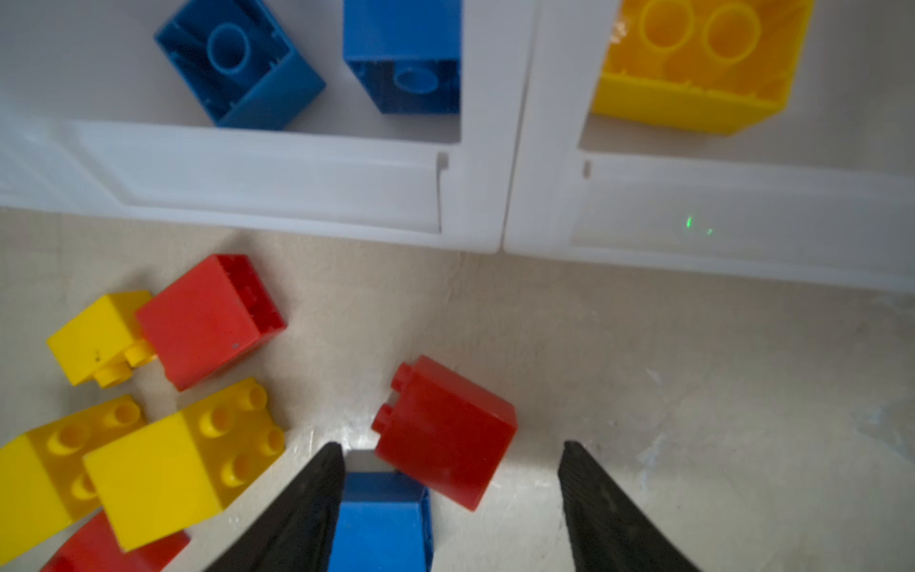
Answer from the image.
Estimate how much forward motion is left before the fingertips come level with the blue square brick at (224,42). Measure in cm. 5.5 centimeters
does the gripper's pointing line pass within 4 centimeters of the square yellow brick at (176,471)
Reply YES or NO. NO
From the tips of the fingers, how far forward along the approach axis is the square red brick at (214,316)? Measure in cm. 3.4 centimeters
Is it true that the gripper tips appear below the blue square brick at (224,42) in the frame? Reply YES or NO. YES
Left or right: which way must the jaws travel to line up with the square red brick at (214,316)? left
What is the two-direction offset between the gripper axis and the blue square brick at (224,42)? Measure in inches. left by 2.6 inches, then up by 4.1 inches
